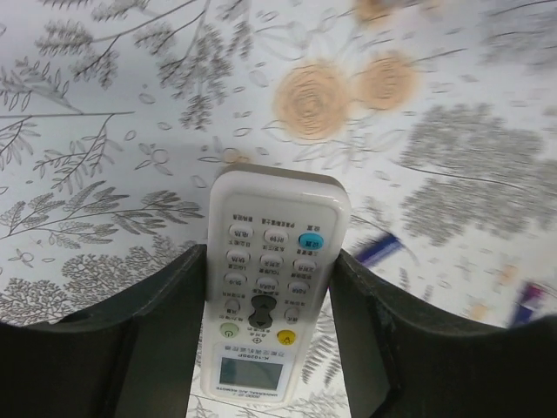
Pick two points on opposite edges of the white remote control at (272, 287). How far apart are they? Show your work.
Physical size ≈ 4.7 cm
Endpoints: (207, 277), (325, 295)
Apparent size = √((325 − 207)² + (295 − 277)²) = 119 px
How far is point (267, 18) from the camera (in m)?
0.162
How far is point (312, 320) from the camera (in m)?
0.143
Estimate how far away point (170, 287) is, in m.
0.096
